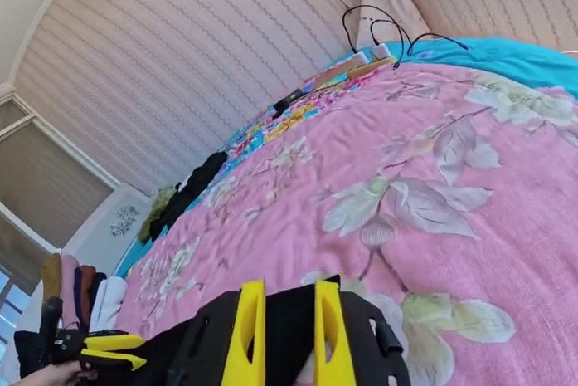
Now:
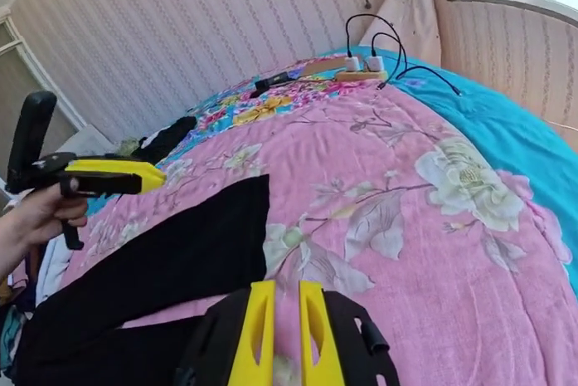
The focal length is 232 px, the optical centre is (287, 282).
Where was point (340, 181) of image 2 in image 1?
[401, 135]
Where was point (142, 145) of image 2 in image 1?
[178, 189]
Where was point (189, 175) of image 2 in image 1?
[236, 187]
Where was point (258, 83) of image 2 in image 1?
[276, 106]
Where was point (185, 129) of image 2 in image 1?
[217, 163]
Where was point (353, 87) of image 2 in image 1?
[370, 76]
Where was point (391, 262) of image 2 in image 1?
[497, 169]
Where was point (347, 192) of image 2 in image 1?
[414, 138]
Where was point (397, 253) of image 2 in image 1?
[497, 161]
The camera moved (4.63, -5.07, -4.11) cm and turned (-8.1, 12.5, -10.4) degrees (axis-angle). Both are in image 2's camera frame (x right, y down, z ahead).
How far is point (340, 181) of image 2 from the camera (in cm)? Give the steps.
In image 1: (401, 135)
Lens distortion: too large to triangulate
Estimated depth ≈ 24.2 cm
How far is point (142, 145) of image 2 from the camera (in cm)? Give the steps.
In image 1: (178, 189)
Lens distortion: too large to triangulate
Estimated depth ≈ 87.6 cm
